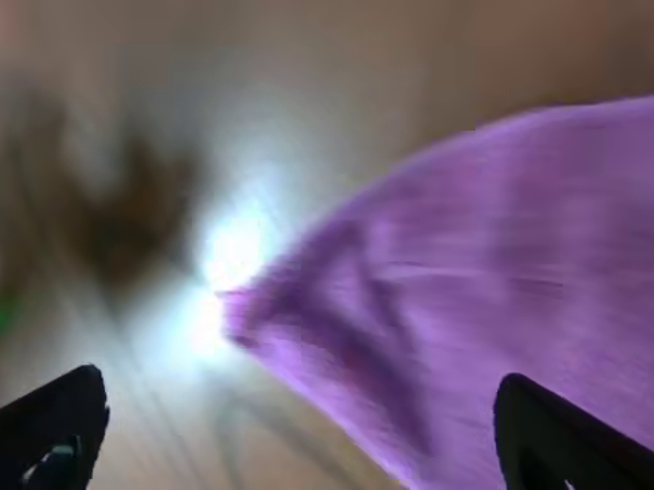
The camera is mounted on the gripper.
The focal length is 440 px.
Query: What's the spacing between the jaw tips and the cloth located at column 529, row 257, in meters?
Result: 0.120 m.
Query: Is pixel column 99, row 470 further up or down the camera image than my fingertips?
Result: Down.
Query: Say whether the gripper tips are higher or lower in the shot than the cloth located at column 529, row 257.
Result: Lower.
